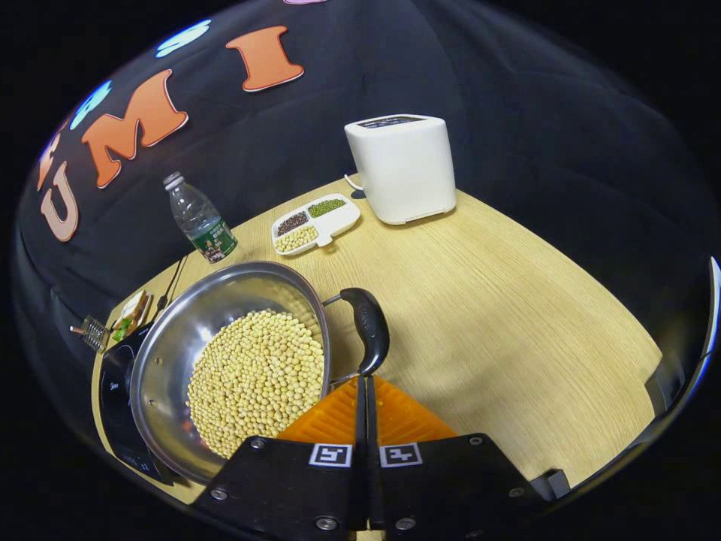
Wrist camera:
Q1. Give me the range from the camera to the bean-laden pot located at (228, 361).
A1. 8 in

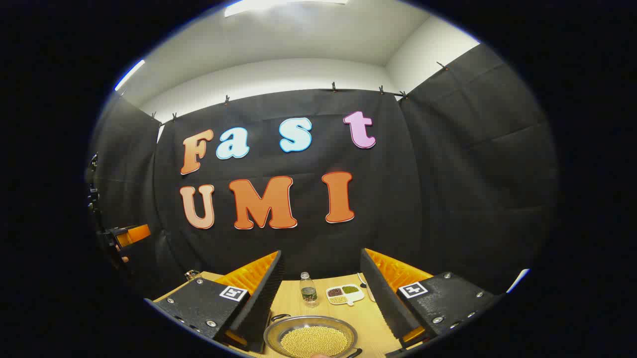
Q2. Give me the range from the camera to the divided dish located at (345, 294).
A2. 20 in

